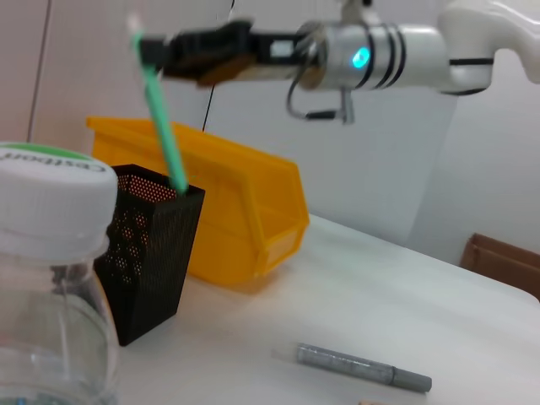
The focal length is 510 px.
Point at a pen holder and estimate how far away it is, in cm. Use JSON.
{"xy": [141, 270], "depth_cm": 34.9}
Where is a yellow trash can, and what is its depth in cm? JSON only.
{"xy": [254, 223], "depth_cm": 45.8}
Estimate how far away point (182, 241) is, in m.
0.39
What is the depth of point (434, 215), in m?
2.48
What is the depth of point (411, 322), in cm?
53.5
